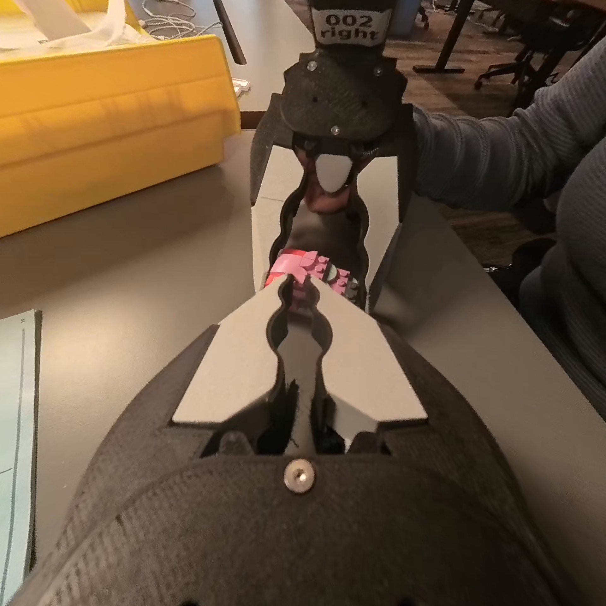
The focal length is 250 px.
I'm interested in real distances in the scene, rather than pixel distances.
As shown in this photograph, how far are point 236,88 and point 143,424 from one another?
0.44m

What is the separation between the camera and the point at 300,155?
18.2 centimetres

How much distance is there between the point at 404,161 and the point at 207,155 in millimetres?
197

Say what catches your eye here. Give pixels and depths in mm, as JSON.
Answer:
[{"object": "model", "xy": [314, 265], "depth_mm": 163}, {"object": "yellow bin", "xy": [108, 108], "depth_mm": 179}]

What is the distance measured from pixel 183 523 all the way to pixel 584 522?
0.22 m

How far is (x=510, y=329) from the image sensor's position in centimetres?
20.6

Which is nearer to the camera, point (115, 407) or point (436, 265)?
point (115, 407)

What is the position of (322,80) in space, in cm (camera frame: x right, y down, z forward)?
(1.2, -13.6, 15.5)

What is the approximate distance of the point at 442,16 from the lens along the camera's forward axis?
3.69 m

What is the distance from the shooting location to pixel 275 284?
12.2cm

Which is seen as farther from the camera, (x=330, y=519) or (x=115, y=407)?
(x=115, y=407)

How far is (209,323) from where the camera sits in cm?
18.1

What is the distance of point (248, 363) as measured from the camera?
0.261 ft

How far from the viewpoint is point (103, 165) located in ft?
0.67

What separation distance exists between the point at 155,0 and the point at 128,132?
2.030ft

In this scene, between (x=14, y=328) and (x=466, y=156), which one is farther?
(x=466, y=156)

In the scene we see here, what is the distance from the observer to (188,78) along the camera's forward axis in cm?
19.5

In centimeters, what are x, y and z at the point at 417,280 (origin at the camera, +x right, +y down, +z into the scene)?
(10.0, -2.0, 22.3)
